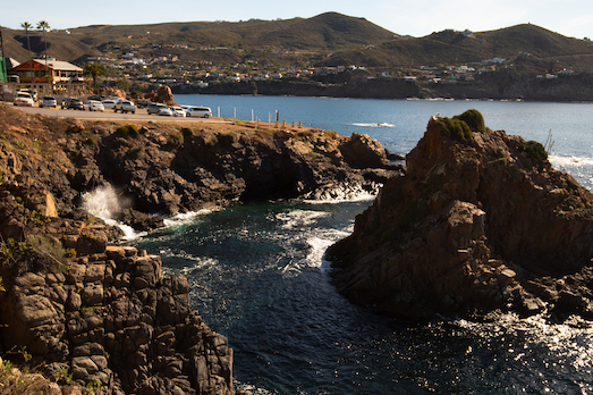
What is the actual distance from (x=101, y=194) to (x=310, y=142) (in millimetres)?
29088

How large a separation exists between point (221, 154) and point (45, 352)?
147 feet

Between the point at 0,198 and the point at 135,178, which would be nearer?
the point at 0,198

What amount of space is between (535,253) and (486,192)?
18.1ft

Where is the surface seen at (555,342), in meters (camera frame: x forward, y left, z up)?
(25.59, -14.13, -7.89)

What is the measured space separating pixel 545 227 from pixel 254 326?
21552 millimetres

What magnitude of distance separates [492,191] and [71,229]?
2729 cm

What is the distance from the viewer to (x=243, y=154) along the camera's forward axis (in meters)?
60.3

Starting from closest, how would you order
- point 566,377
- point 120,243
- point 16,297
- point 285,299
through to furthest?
point 16,297, point 566,377, point 285,299, point 120,243

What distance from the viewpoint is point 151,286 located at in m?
17.8

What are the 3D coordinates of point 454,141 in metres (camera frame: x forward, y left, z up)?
(34.57, -11.50, 4.08)

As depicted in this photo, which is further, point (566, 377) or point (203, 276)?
point (203, 276)

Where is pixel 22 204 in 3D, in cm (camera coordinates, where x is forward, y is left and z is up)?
(1726, 947, -26)

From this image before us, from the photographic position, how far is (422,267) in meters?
30.2

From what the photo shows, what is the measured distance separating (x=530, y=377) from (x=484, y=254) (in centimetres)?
926

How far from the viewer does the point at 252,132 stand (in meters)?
64.4

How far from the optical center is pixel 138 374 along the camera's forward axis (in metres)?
16.5

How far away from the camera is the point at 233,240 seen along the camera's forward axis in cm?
4209

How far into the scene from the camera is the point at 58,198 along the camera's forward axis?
144 feet

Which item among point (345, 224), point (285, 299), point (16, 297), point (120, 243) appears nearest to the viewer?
point (16, 297)

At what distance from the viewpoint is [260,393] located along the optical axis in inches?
855

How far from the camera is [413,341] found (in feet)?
85.3

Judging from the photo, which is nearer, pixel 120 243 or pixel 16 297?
pixel 16 297
